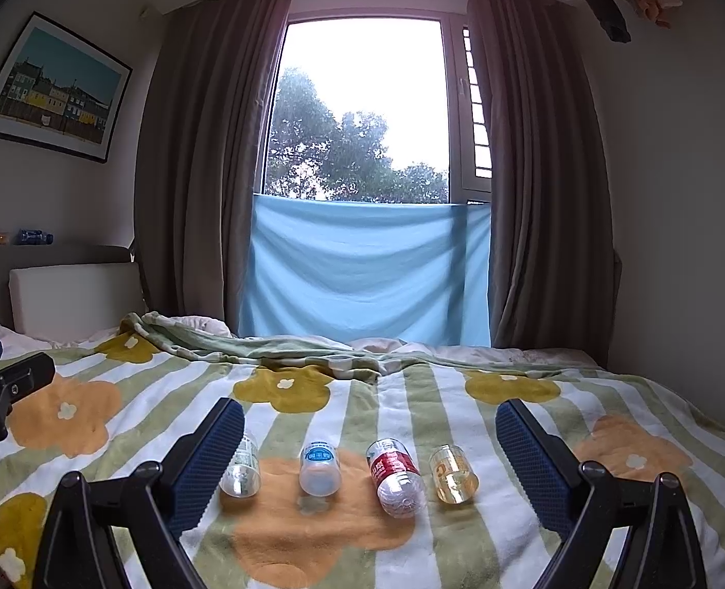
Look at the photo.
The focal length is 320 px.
Farther one, the point at (242, 151) or the blanket at (419, 570)?
A: the blanket at (419, 570)
B: the point at (242, 151)
B
Judging by depth only, is the point at (588, 475) nearer to the viewer than the point at (212, 269)?
A: Yes
B: No
A
How much extra depth does the point at (274, 253) have over the point at (331, 507)?
A: 312.5 cm
B: 212.4 cm
C: 98.1 cm
D: 144.4 cm
C
